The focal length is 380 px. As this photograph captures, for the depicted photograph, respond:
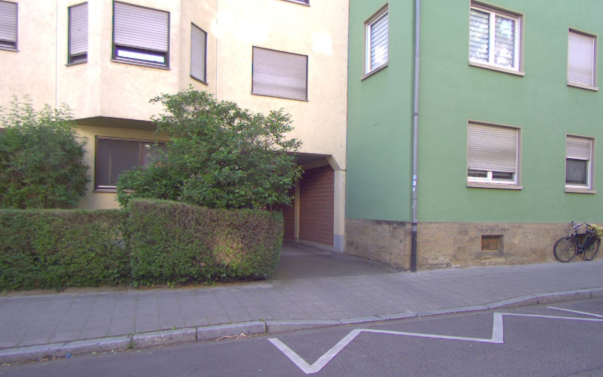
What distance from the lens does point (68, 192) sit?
24.8 feet

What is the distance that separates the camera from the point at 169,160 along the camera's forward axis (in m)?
7.67

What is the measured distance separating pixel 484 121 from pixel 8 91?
11.5m

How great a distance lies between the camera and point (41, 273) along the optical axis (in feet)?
19.8

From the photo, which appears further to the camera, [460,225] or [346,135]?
[346,135]

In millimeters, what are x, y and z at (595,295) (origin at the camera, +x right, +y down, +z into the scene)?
(5852, 2044, 7536)

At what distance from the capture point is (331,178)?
12205 millimetres

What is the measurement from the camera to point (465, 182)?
9.68 m

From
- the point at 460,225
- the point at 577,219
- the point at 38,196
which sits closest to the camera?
the point at 38,196

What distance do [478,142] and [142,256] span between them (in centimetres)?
855

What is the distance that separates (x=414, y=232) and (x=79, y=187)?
26.0 feet

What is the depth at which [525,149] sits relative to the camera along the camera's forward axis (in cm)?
1063

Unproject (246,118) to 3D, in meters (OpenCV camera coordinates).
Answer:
(-1.12, -1.36, 7.83)

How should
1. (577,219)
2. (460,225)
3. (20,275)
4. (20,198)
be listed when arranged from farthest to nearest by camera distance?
(577,219)
(460,225)
(20,198)
(20,275)

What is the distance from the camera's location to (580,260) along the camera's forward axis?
35.3 ft

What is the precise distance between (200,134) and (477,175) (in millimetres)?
7197

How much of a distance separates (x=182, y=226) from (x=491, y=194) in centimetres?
792

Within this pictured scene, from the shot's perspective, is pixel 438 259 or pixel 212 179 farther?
pixel 438 259

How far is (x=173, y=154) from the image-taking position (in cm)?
751

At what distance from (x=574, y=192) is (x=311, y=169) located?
8.13 m

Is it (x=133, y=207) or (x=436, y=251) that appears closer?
(x=133, y=207)

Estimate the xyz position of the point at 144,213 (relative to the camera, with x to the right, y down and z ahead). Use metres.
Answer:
(-2.65, 0.41, 6.39)

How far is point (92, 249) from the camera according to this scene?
247 inches
